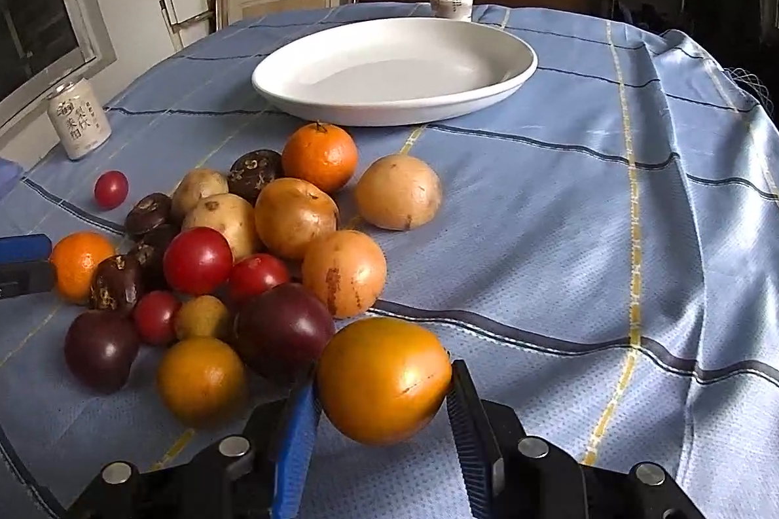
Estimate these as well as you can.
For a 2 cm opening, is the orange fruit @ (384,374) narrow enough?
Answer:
No
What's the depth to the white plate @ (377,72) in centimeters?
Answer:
37 cm
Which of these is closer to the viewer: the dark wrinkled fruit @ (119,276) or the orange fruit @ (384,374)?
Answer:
The orange fruit
